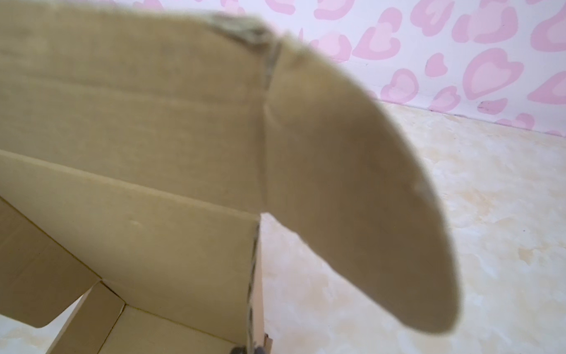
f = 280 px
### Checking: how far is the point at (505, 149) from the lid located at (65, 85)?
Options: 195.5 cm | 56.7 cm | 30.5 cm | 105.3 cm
56.7 cm

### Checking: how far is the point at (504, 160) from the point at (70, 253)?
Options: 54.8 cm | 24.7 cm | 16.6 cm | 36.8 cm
54.8 cm

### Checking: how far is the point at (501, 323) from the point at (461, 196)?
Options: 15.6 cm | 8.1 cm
15.6 cm

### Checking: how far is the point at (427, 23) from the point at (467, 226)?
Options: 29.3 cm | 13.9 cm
29.3 cm

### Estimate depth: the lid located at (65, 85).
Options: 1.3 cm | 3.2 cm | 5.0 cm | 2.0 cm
5.0 cm

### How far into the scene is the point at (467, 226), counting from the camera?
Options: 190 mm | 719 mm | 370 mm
370 mm

